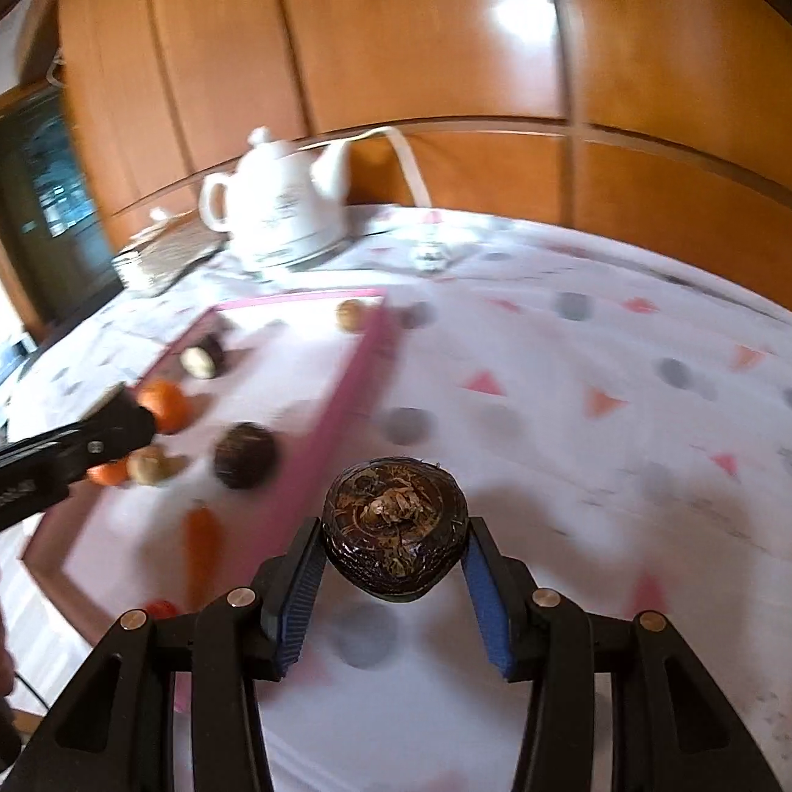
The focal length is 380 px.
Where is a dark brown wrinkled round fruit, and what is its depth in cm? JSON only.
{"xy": [395, 515], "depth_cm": 10.5}
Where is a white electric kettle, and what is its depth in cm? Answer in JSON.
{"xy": [283, 201], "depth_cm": 36.1}
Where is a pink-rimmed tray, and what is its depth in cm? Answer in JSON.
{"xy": [103, 554], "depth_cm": 17.8}
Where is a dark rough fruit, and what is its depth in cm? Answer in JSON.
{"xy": [246, 455], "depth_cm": 18.8}
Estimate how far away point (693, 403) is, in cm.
20.6
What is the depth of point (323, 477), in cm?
20.0
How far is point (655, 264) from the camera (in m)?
0.313
